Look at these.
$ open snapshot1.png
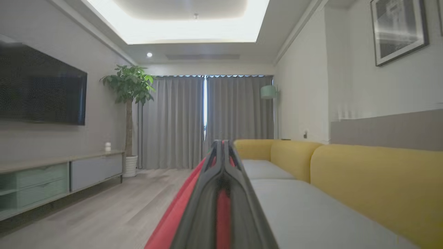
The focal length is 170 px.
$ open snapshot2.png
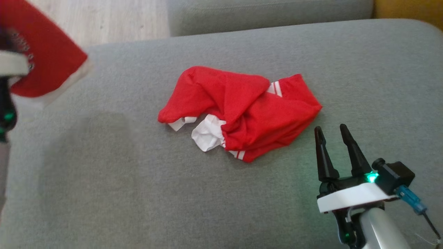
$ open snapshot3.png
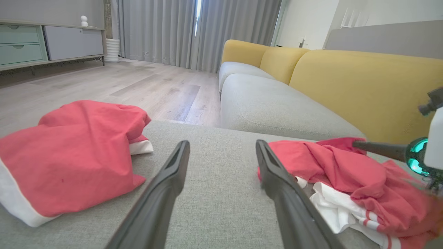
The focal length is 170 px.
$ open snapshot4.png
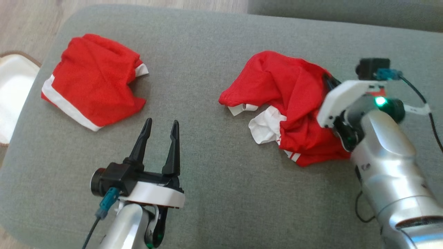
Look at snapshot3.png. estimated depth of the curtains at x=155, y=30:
314 cm
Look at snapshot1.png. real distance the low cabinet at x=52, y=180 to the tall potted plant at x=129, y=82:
176 cm
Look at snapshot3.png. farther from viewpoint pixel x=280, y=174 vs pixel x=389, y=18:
pixel x=389, y=18
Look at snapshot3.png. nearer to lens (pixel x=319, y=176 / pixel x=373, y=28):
pixel x=319, y=176
